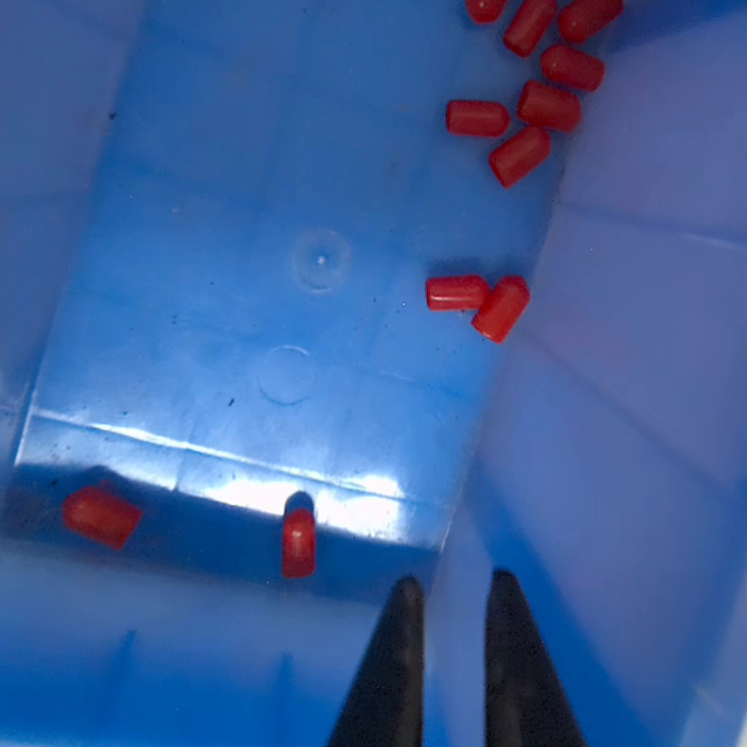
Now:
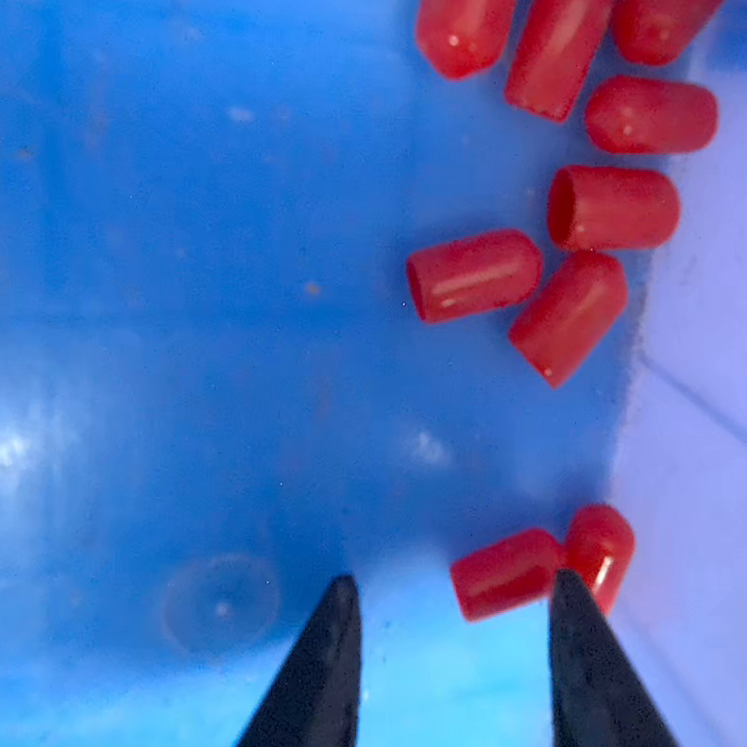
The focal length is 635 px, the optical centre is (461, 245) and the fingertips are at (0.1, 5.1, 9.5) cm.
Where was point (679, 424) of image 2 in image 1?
[570, 225]
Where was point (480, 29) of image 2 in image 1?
[491, 9]
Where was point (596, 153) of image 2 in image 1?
[543, 80]
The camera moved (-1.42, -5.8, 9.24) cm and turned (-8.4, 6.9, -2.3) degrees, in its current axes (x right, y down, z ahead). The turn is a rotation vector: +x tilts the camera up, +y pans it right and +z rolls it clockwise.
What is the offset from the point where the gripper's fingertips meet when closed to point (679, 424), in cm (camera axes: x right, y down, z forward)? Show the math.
In image 1: (570, 225)
Lens distortion: small
Without the rotation = (570, 225) rotated by (8.4, -6.9, 2.3) degrees = (496, 134)
Parallax in y = 134 - 424 = -290 px
Pixels from centre = 134 - 245 = -111 px
Depth = (focal length × move down - pixels from centre × move ahead) / parallax = (635 × (-5.8) - (-111) × 9.24) / (-290) = (-3683 - (-1025.64)) / (-290) = -2657.36 / (-290) = 9.2 cm
Right of the camera ≈ 3.1 cm
Down from the camera ≈ 2.4 cm
Offset = (right, down, depth) - fingertips = (3.1, 2.4, 9.2) - (0.1, 5.1, 9.5) = (3.0, -2.7, -0.3) cm
Between the fingers? no
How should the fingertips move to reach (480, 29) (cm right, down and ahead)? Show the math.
In image 1: (491, 9)
Lens distortion: small, but non-square pixels can throw off triangulation
Depth by eye ≈ 7.5 cm
Right of the camera ≈ 0.2 cm
Down from the camera ≈ -2.4 cm
Offset = (right, down, depth) - fingertips = (0.2, -2.4, 7.5) - (0.1, 5.1, 9.5) = (0.1, -7.5, -2.0) cm
Between the fingers? no
